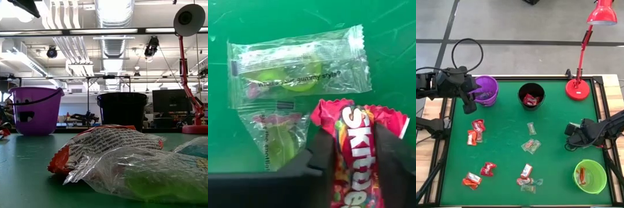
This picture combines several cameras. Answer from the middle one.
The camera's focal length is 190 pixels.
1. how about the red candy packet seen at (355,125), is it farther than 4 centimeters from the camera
Yep
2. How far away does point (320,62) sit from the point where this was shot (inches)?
Estimated at 3.9 inches.
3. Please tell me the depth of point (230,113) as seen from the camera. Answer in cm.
Its depth is about 11.7 centimeters.
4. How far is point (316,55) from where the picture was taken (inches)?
3.9 inches or so.
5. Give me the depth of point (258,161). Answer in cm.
That's 11.4 centimeters.
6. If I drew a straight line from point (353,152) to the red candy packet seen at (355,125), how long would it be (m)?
Estimated: 0.012 meters.
